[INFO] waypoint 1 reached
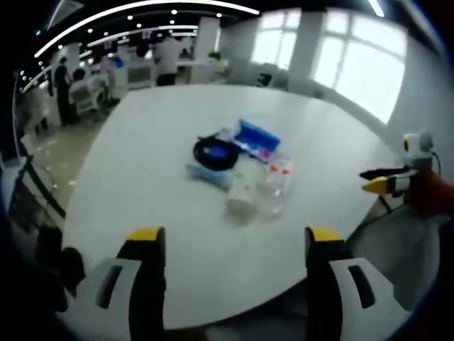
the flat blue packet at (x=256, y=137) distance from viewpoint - 0.41 m
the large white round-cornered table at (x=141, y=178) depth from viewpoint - 0.29 m
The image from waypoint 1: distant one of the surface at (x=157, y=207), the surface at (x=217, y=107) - the surface at (x=217, y=107)
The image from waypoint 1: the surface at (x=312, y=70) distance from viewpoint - 2.18 m
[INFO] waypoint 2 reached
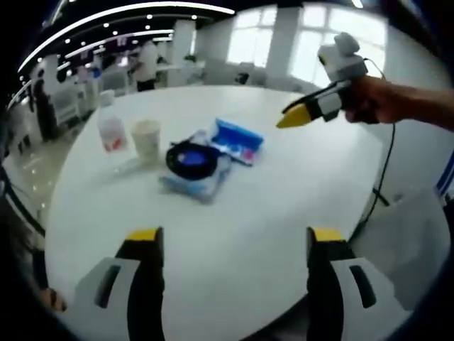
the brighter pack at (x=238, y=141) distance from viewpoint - 0.36 m
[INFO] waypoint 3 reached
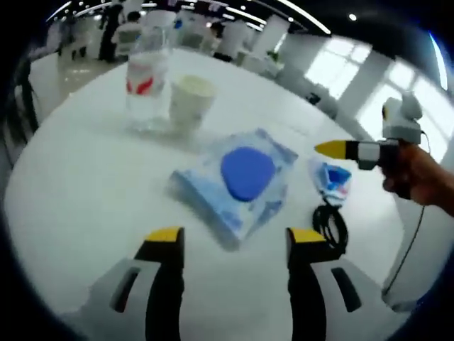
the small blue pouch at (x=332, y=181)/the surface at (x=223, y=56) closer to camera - the small blue pouch at (x=332, y=181)
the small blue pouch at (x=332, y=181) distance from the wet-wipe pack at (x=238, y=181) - 0.27 m
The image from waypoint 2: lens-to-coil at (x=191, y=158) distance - 0.32 m
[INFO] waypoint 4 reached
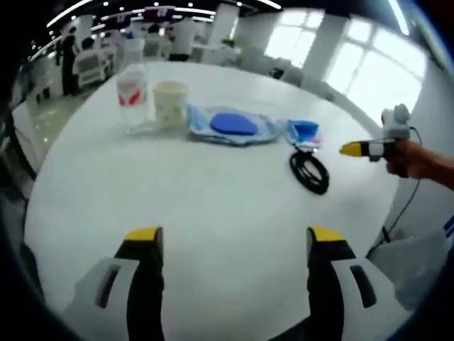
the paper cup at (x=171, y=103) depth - 0.23 m
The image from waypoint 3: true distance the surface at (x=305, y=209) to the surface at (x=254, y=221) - 0.12 m
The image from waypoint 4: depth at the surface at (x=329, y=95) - 2.04 m
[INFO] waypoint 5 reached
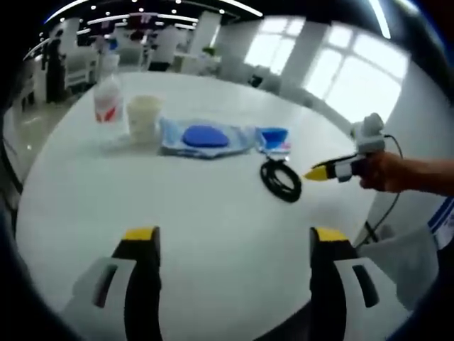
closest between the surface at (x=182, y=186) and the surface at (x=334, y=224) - the surface at (x=182, y=186)
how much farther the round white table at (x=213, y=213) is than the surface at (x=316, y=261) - 0.14 m
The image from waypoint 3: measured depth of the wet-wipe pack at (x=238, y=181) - 0.19 m
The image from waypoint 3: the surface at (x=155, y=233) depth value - 0.09 m
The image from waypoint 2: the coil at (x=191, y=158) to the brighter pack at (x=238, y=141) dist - 0.12 m
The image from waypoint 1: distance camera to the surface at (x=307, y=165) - 0.42 m
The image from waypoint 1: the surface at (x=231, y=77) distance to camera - 2.06 m
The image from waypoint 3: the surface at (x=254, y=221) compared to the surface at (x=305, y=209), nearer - the surface at (x=254, y=221)
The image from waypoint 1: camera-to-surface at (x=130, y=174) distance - 0.29 m
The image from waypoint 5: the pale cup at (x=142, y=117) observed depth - 0.22 m
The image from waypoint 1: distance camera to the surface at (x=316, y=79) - 2.19 m
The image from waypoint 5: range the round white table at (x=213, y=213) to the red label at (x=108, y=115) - 0.24 m
